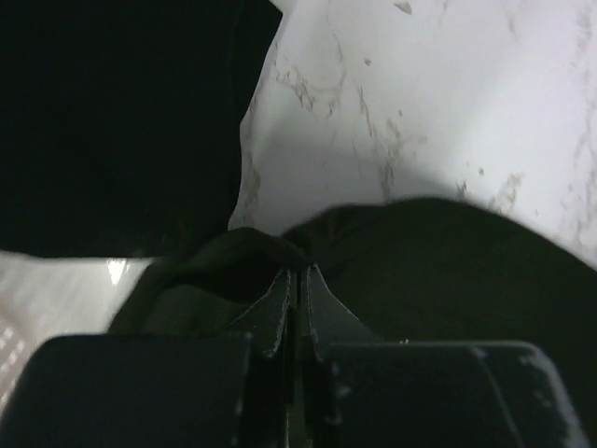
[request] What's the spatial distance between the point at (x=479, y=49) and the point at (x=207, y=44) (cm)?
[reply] Just about 18.3 centimeters.
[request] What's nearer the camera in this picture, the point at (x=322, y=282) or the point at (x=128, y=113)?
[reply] That's the point at (x=322, y=282).
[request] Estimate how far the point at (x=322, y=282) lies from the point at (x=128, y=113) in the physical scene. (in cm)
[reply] Roughly 10.7 centimeters.
